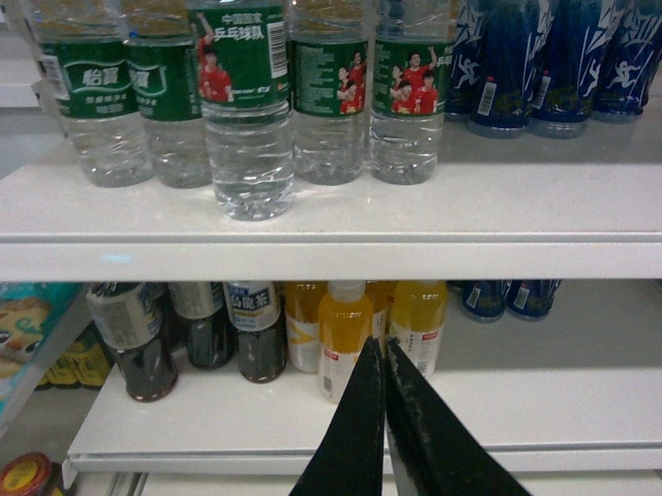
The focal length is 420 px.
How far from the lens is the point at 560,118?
47.7cm

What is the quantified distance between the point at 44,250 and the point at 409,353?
391 millimetres

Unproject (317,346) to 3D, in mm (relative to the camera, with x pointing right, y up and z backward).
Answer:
(-28, -112, -528)

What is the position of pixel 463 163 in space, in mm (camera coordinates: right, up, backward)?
(127, 97, -421)

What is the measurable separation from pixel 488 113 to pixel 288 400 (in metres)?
0.429

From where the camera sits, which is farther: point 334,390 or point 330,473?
point 334,390

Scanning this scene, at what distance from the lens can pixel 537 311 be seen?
25.56 inches

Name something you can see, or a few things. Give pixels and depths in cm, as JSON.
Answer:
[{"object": "dark drink bottles", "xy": [141, 335], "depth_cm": 47.0}, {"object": "yellow juice bottles", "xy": [345, 331], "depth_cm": 45.6}]

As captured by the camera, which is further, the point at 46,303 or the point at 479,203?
the point at 46,303

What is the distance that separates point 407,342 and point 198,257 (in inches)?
11.55

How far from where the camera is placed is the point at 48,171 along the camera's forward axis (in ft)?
1.304

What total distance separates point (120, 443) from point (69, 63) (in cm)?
41.2

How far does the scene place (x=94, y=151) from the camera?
0.345 metres

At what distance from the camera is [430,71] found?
1.038 ft

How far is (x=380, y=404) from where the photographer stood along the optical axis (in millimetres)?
75

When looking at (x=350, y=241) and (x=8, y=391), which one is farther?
(x=8, y=391)

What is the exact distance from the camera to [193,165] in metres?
0.355

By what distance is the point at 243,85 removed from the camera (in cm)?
25.8
